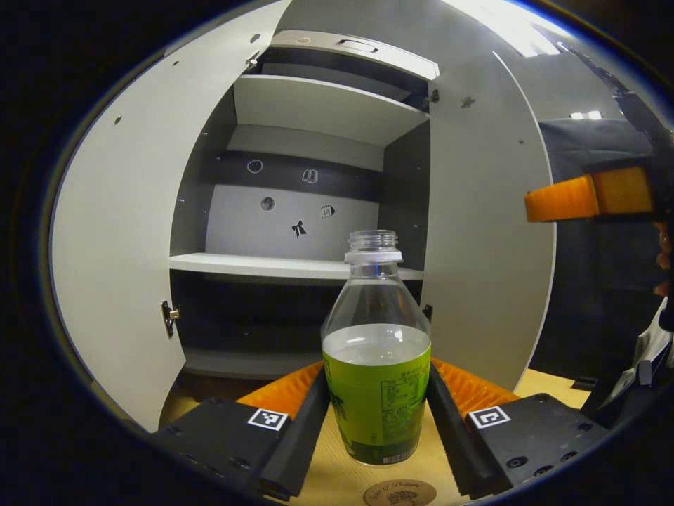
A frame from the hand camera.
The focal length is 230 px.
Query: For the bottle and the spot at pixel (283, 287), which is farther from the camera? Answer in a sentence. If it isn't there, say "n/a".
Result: Between the bottle and the spot at pixel (283, 287), the more distant from the lens is the spot at pixel (283, 287).
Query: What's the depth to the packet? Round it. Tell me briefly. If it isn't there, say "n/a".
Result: n/a
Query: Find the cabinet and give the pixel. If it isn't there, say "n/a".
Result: (293, 267)
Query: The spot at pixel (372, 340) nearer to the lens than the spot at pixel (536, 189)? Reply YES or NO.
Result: YES
